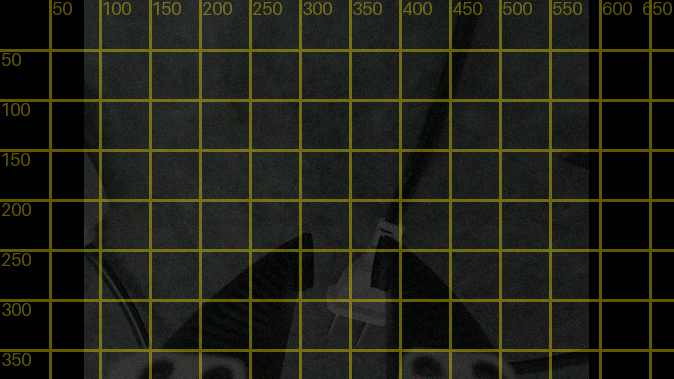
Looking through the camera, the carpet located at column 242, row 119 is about 11.3 centimetres away.
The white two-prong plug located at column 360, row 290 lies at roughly 13.2 centimetres from the camera.
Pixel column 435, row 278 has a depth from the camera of 10.3 centimetres.
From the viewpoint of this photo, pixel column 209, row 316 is 8.8 centimetres away.
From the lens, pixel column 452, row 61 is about 10.3 centimetres away.
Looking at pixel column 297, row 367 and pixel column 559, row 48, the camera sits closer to pixel column 559, row 48.
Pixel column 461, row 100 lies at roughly 10.9 centimetres from the camera.
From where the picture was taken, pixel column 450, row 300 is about 9.5 centimetres away.
